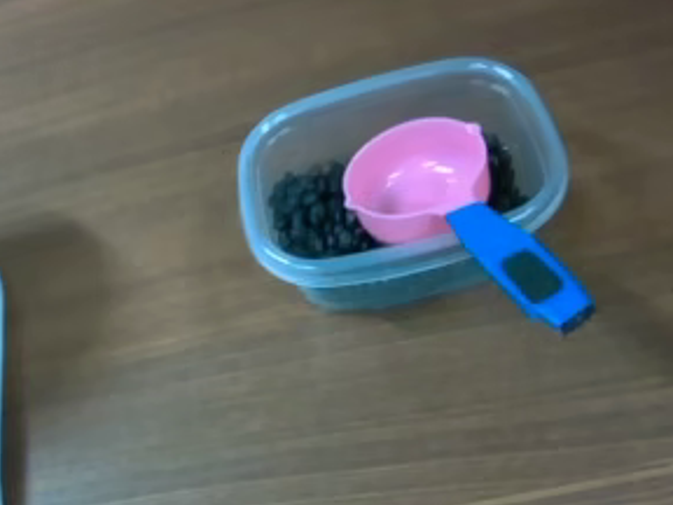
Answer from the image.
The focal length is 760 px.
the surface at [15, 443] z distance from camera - 0.418 m.
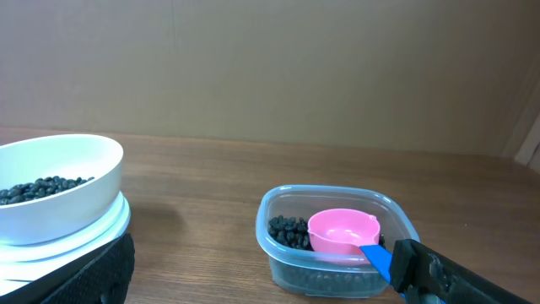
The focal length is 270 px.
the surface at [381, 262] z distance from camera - 0.224 m.
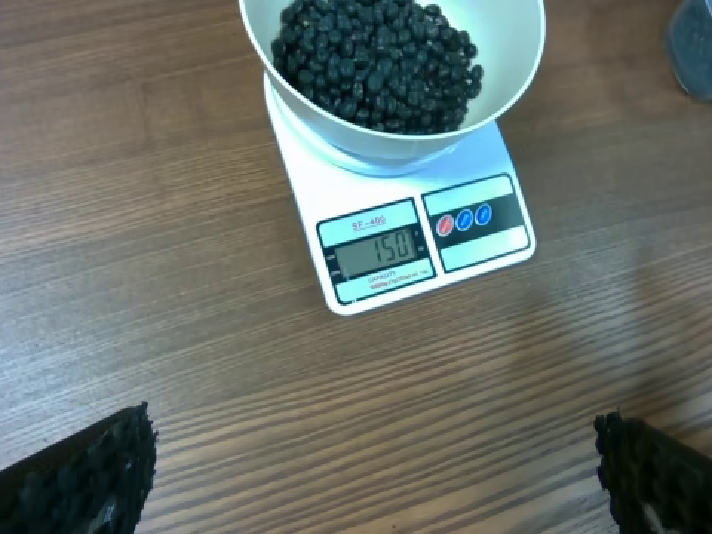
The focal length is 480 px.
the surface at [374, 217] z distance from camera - 0.312 m.
